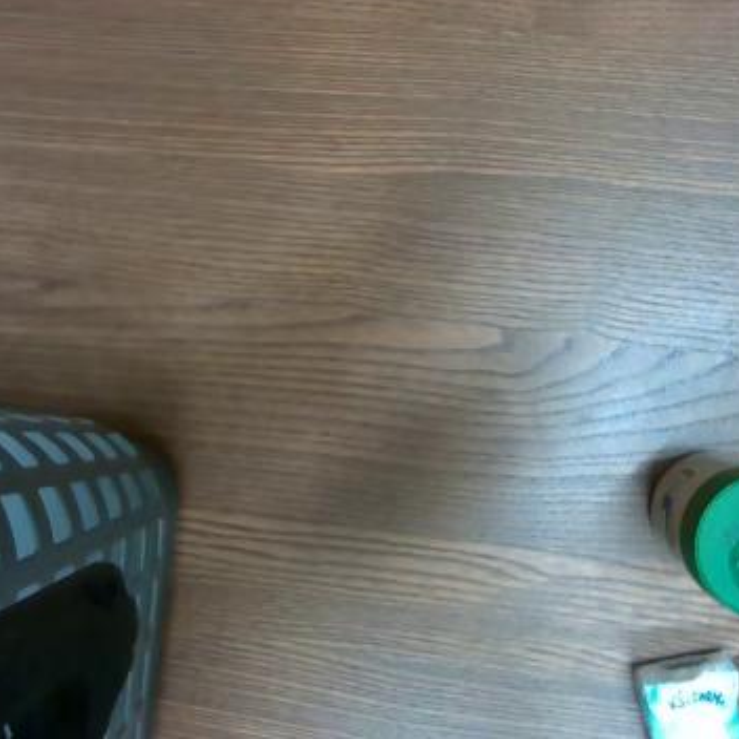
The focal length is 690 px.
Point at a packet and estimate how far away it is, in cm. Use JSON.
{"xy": [685, 683], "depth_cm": 35.3}
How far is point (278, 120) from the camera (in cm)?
39.5
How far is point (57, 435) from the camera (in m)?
0.287
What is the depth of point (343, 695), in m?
0.387
